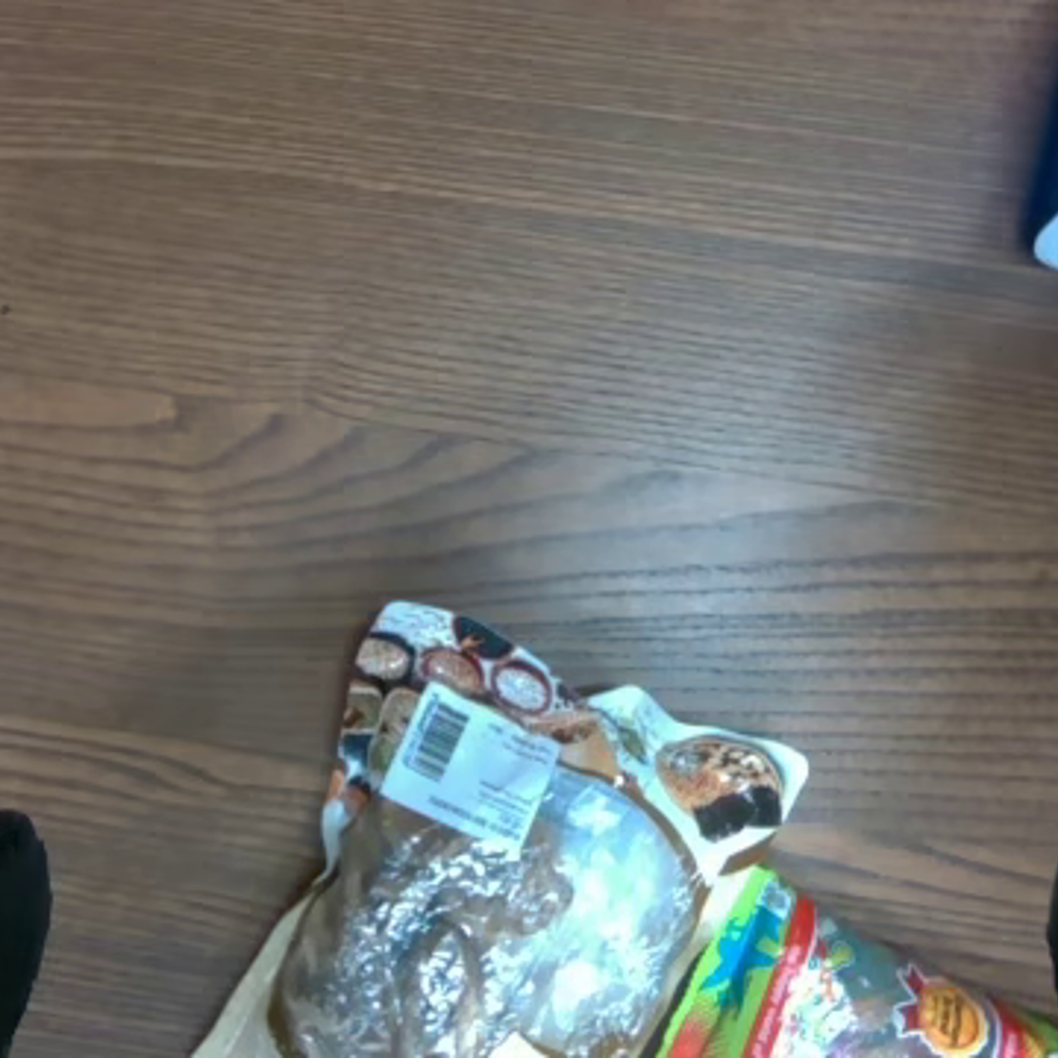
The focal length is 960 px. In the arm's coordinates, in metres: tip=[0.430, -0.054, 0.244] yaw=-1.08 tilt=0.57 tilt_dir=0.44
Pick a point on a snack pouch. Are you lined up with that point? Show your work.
Snack pouch: at (553, 821)
Spot straight below the gripper: (513, 708)
Error right in the image ≈ 0.013 m
Error up in the image ≈ -0.035 m
Image right, in the arm's axes = (cos(yaw), sin(yaw)) = (cos(-1.08), sin(-1.08)) = (0.471, -0.882)
Image up, in the arm's axes = (-sin(yaw), cos(yaw)) = (0.882, 0.471)
Move = error right × image right + error up × image up = 0.013 × (0.471, -0.882) + (-0.035) × (0.882, 0.471) = (-0.025, -0.028) m
Target = tip + move = (0.430, -0.054) + (-0.025, -0.028) = (0.405, -0.082) m
Distance to move = √((-0.025)² + (-0.028)²) = 0.038 m
Lined up (within 0.02 m)? 0.038 ≥ 0.02, so no
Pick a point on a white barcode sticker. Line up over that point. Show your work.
White barcode sticker: at (468, 774)
Spot straight below the gripper: (513, 708)
Error right in the image ≈ -0.014 m
Error up in the image ≈ -0.021 m
Image right, in the arm's axes = (cos(yaw), sin(yaw)) = (cos(-1.08), sin(-1.08)) = (0.471, -0.882)
Image up, in the arm's axes = (-sin(yaw), cos(yaw)) = (0.882, 0.471)
Move = error right × image right + error up × image up = -0.014 × (0.471, -0.882) + (-0.021) × (0.882, 0.471) = (-0.025, 0.002) m
Target = tip + move = (0.430, -0.054) + (-0.025, 0.002) = (0.405, -0.052) m
Distance to move = √((-0.025)² + 0.002²) = 0.025 m
Lined up before moving (within 0.02 m)? 0.025 ≥ 0.02, so no
